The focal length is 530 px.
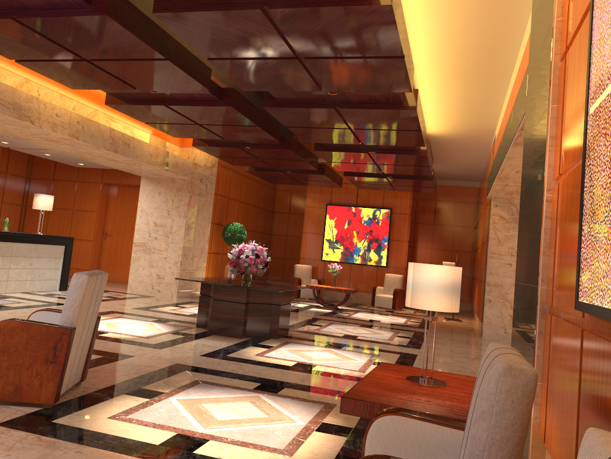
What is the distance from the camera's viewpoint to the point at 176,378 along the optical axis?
491 cm

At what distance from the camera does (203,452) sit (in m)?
3.23

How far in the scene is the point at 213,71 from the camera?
8.89 m

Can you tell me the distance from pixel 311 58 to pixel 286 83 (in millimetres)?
906

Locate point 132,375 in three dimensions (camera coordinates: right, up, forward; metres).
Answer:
(-1.60, -1.54, 4.88)

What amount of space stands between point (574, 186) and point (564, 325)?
2.39 ft

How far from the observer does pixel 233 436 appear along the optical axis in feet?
11.6

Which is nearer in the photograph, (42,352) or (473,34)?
(42,352)

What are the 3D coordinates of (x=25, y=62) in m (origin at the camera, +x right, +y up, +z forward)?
(-3.47, 1.81, 6.56)

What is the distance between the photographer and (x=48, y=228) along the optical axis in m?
14.8

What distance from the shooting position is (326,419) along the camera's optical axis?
412 centimetres

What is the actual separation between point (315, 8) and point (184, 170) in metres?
8.15

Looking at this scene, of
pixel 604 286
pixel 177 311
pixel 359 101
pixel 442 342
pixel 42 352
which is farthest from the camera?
pixel 177 311

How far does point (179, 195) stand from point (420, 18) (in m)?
7.65

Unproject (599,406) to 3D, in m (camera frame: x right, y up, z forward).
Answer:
(1.14, -0.76, 2.04)

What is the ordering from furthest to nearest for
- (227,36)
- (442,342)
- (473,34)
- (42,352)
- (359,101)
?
(442,342), (359,101), (473,34), (227,36), (42,352)

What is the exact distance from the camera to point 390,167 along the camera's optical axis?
11283 mm

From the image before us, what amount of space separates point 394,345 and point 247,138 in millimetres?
4474

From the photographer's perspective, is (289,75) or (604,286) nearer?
(604,286)

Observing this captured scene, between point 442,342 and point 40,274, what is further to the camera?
point 40,274

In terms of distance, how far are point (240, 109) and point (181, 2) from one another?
3.29m

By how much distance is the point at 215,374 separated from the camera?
205 inches

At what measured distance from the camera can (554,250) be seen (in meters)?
3.22
